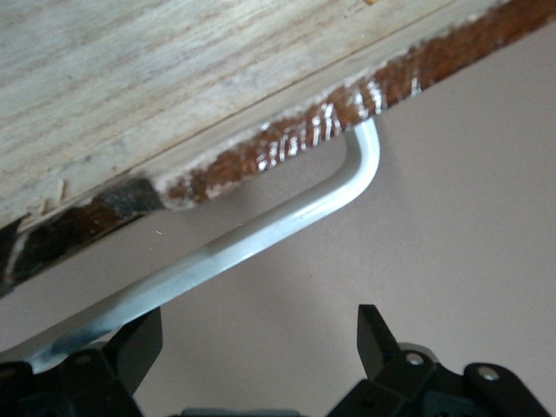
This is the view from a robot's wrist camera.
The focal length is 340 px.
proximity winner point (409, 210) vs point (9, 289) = point (9, 289)
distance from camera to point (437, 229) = 0.293 m
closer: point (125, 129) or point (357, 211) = point (125, 129)
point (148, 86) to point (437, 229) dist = 0.260 m
